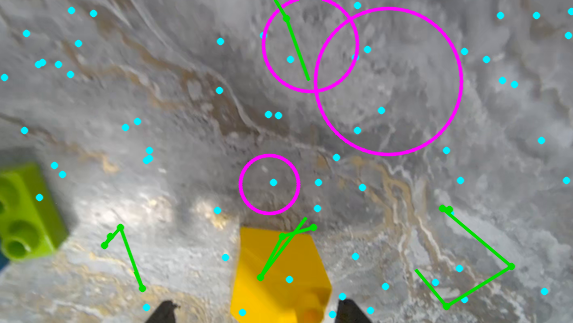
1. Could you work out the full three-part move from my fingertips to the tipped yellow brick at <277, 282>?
right by 0.5 cm, then up by 1.2 cm, then forward by 0.3 cm
